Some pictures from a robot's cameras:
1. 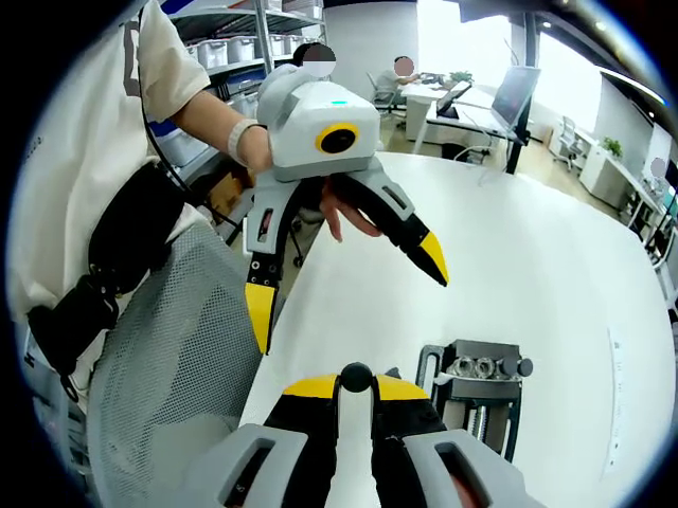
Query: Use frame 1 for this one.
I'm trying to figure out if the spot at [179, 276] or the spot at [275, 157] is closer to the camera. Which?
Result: The spot at [275, 157]
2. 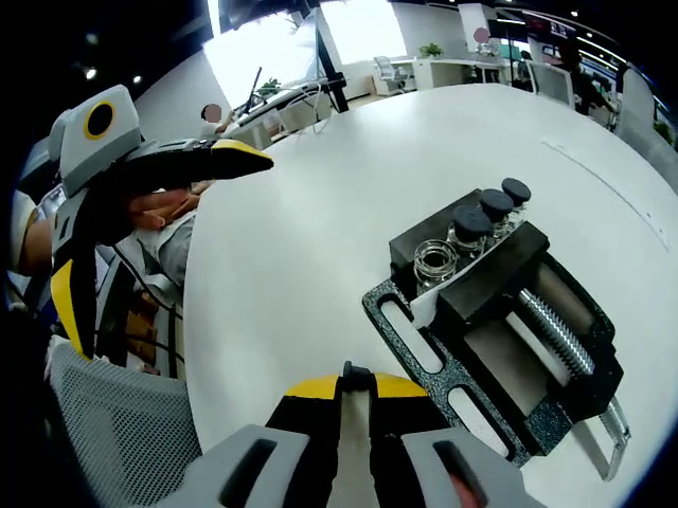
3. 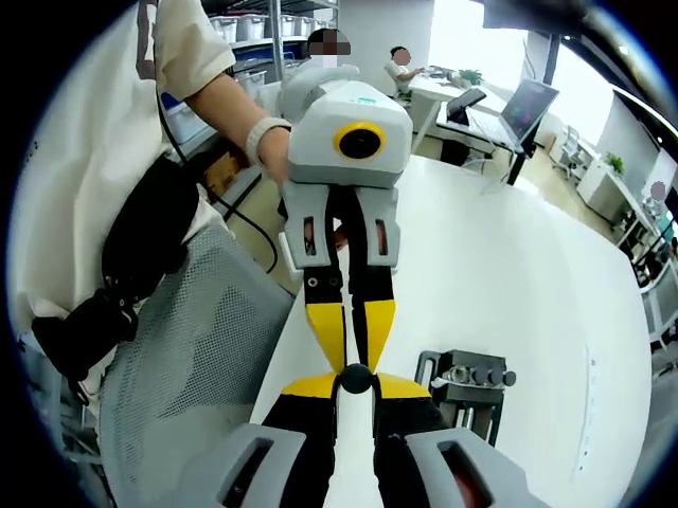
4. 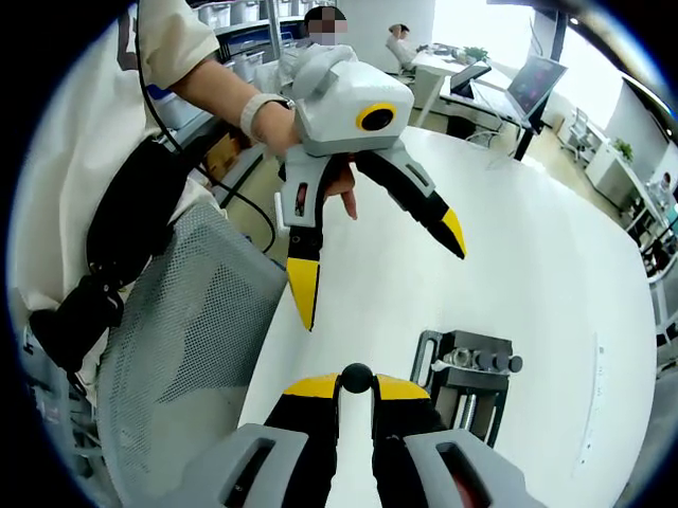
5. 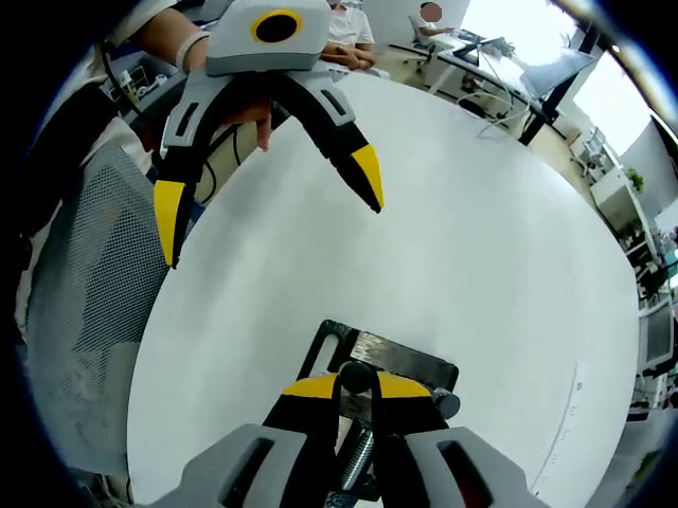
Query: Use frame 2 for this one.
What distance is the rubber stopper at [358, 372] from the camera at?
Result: 121 mm
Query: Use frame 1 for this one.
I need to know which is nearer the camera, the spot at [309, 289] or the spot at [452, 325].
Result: The spot at [452, 325]
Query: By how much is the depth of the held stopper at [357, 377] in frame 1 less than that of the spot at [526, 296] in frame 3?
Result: 192 mm
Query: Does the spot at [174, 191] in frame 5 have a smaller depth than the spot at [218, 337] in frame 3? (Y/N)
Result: Y
